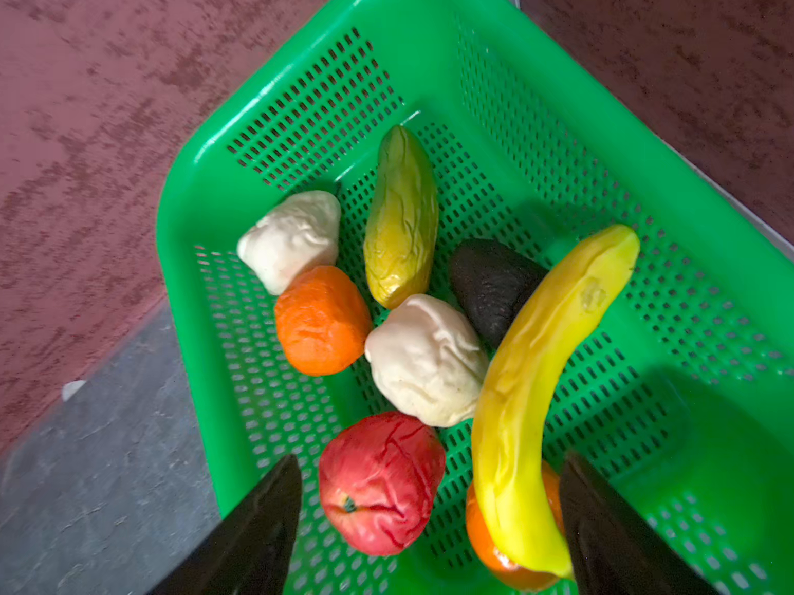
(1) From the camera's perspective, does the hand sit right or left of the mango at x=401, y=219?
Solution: right
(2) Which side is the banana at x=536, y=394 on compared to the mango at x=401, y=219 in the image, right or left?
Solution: right
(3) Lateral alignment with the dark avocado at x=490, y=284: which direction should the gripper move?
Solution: right
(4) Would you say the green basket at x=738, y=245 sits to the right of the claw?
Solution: yes
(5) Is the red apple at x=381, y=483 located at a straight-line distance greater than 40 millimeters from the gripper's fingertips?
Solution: yes
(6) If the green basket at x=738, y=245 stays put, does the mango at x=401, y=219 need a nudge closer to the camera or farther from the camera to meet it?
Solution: closer
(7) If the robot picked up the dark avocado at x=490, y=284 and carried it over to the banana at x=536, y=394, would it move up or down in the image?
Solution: down
